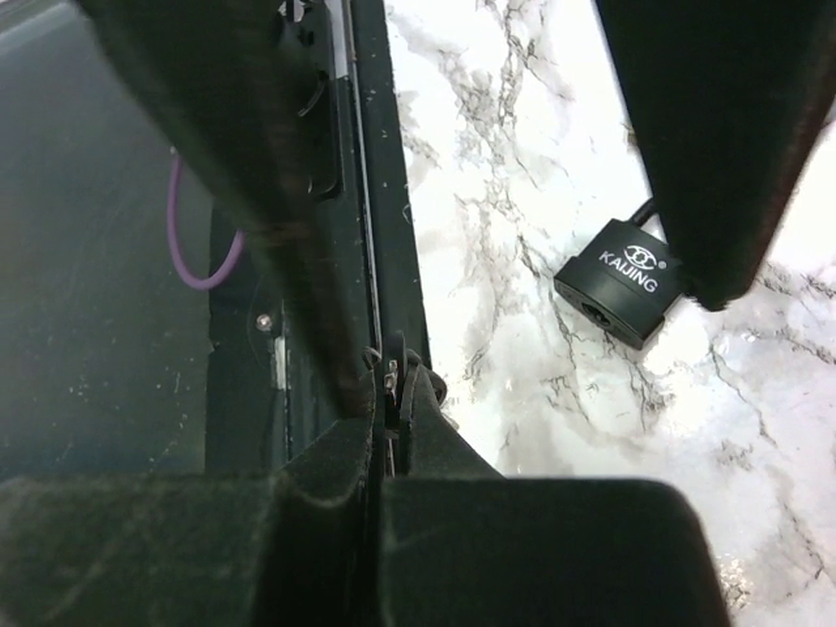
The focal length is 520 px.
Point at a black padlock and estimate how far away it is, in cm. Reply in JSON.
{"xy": [622, 284], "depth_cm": 25.4}
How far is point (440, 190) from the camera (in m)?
0.341
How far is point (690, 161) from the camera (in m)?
0.089
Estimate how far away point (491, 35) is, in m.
0.368
